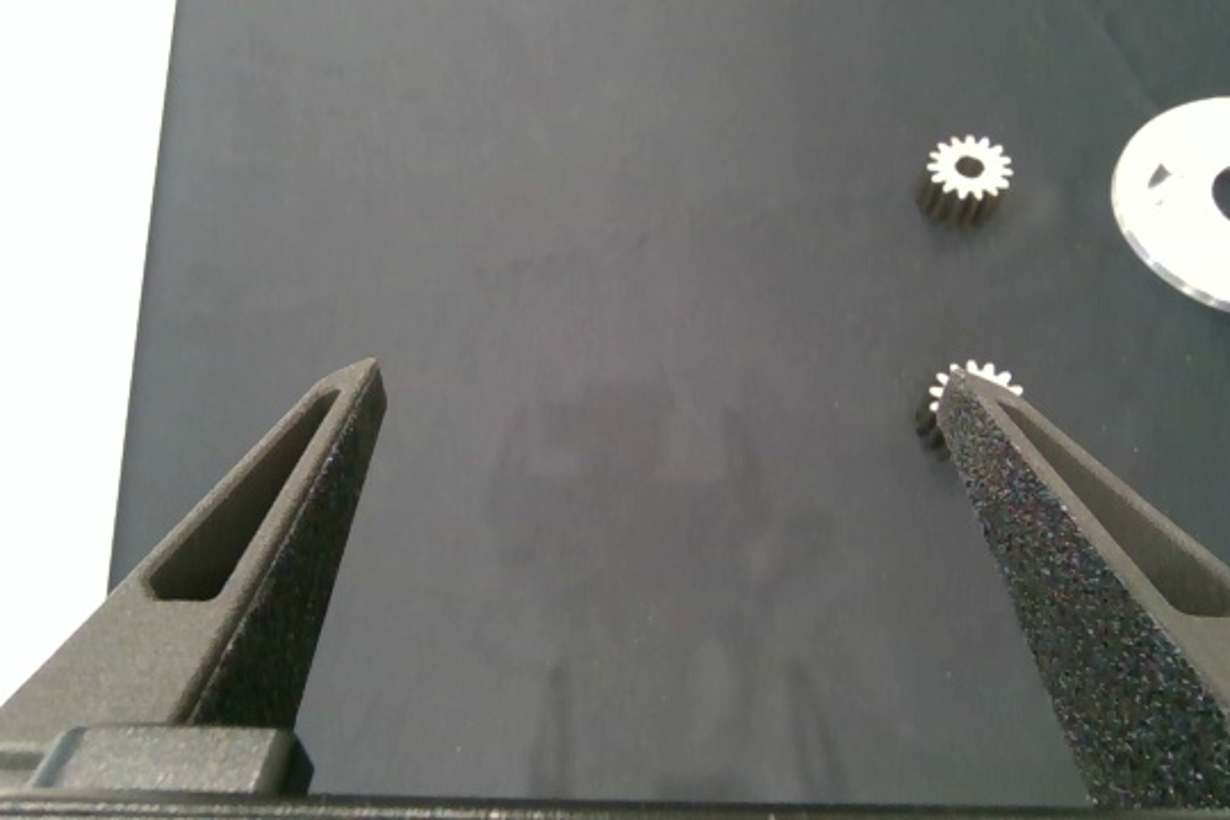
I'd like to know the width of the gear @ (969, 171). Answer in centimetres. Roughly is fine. 4 cm
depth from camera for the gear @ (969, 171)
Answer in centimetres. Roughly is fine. 39 cm
